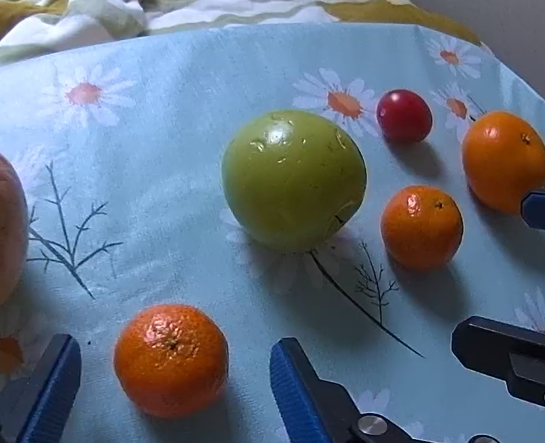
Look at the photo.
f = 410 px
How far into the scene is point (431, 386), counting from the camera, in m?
0.153m
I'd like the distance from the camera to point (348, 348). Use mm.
155mm
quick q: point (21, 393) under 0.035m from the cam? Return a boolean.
False
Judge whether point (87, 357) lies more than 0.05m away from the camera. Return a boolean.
True
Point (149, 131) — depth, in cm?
19.1cm
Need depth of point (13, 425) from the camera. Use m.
0.062m
